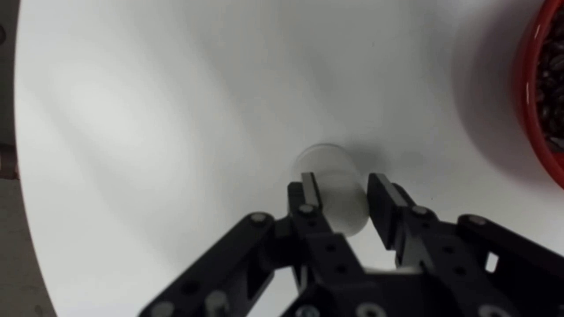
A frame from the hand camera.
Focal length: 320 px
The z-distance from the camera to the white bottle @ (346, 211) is 6.5 in.
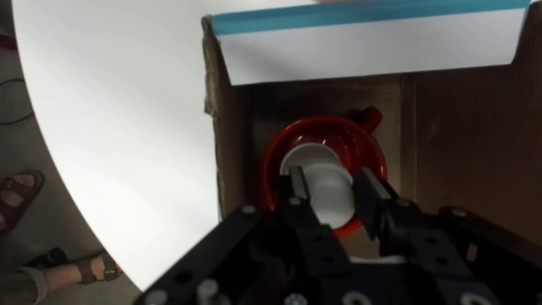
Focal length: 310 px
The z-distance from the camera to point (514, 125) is 6.4 in.
